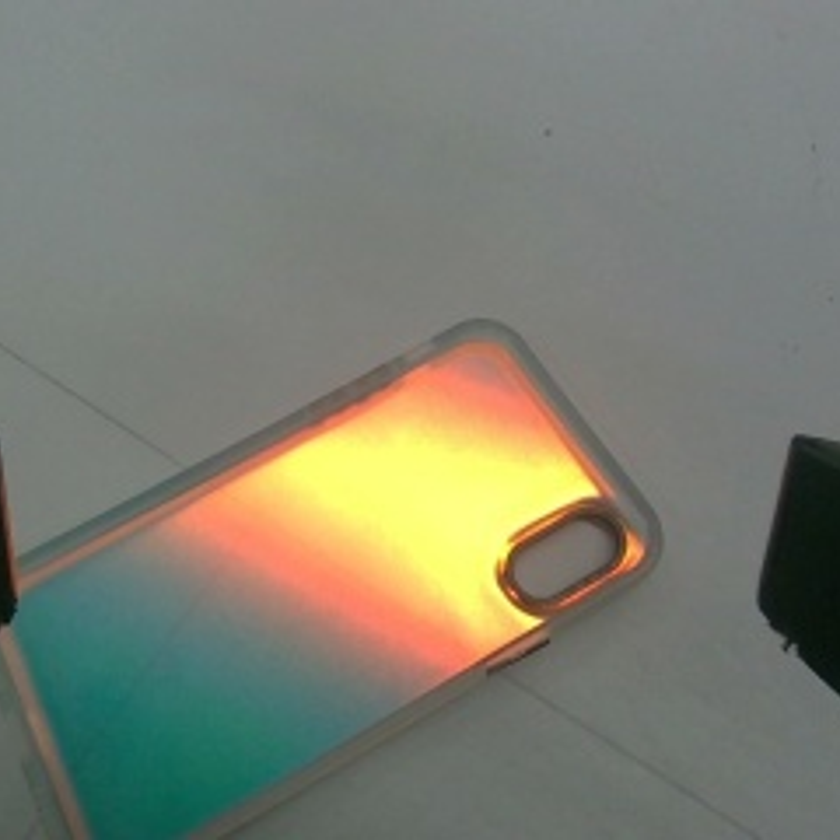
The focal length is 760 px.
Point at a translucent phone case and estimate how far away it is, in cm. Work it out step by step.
Location: (281, 603)
Opposite edges: (33, 741), (596, 443)
Size in pixels = sqrt((596 - 33)^2 + (741 - 443)^2) = 637 px
Actual size: about 15.1 cm
Distance = focal length * actual size / size in pixels = 760 * 15.1 / 637 = 18.0 cm
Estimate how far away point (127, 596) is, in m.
0.183
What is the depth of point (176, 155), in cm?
23.2
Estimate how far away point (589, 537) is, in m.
0.180
